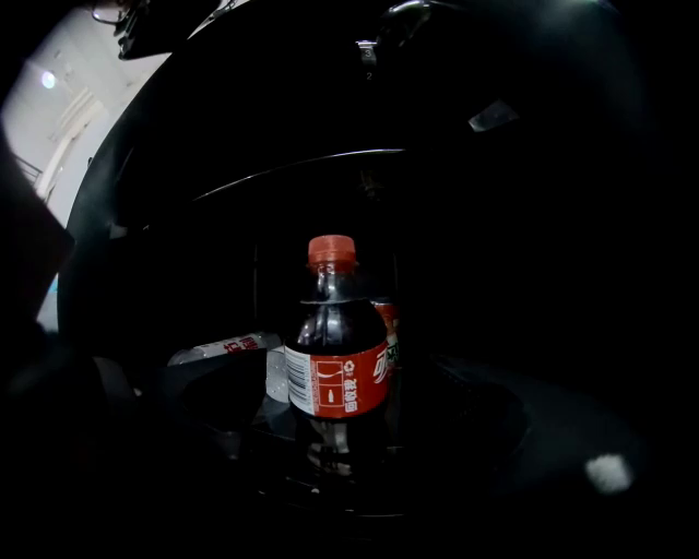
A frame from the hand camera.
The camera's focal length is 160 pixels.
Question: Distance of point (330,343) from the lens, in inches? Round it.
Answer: 3 in

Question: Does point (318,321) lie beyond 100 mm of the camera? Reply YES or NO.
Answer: NO

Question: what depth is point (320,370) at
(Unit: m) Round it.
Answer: 0.07 m

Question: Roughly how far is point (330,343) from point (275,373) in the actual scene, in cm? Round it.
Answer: 16 cm

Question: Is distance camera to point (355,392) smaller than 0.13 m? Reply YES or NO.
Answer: YES

